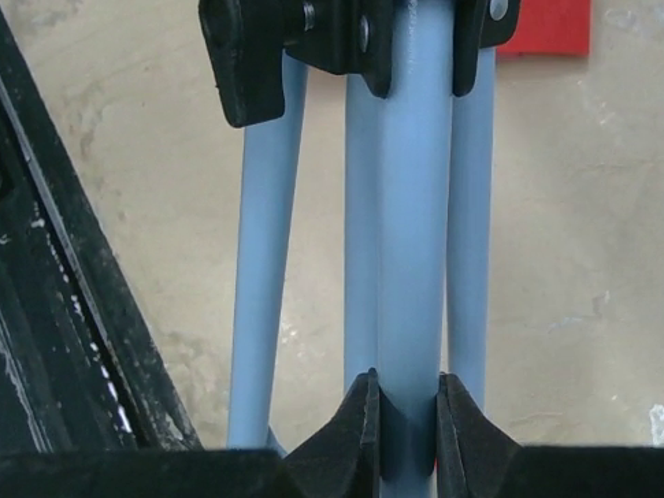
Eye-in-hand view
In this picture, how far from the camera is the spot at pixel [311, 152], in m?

Approx. 0.408 m

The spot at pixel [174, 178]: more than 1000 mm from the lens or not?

No

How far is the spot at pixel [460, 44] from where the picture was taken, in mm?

Approx. 105 mm

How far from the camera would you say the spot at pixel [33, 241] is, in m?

Approx. 0.481 m

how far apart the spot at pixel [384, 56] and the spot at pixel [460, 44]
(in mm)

Approx. 15 mm

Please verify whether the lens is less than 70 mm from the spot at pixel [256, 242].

No

